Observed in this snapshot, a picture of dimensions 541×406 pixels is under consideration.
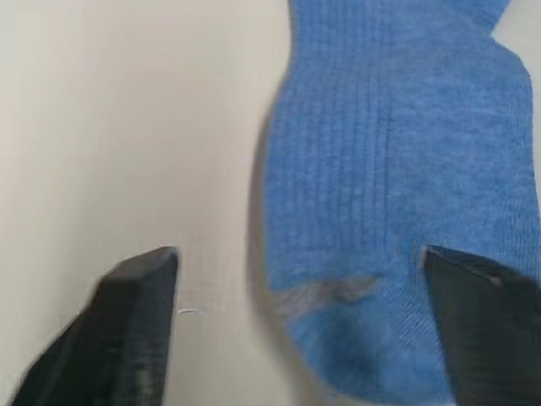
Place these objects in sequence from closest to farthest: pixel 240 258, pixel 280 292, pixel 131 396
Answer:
pixel 131 396 → pixel 280 292 → pixel 240 258

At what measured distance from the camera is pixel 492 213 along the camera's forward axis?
0.12 meters

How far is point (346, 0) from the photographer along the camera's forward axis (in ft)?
0.59

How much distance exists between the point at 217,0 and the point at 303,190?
10.3 cm

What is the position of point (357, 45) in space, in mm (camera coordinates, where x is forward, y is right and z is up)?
(168, 29, 53)

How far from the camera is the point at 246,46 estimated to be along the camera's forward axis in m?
0.18

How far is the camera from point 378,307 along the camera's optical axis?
0.359 feet

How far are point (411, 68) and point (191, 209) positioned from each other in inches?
3.00

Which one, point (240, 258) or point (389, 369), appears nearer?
point (389, 369)

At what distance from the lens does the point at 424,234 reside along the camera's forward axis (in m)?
0.12

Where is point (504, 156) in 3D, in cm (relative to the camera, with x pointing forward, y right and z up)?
(13.8, 6.5, 1.3)

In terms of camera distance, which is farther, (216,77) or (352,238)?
(216,77)

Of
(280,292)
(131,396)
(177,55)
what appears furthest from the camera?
(177,55)

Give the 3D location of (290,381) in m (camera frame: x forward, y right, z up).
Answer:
(0.124, 0.005, -0.046)

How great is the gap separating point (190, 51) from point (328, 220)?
94mm

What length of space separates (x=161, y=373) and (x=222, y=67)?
0.397ft

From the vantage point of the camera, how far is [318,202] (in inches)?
4.68

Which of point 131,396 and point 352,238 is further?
point 352,238

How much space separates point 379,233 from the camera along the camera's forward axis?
11.6 centimetres

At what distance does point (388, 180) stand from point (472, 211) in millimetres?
23

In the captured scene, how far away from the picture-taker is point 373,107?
0.13 m

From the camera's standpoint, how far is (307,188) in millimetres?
121

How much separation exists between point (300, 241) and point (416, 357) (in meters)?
0.04
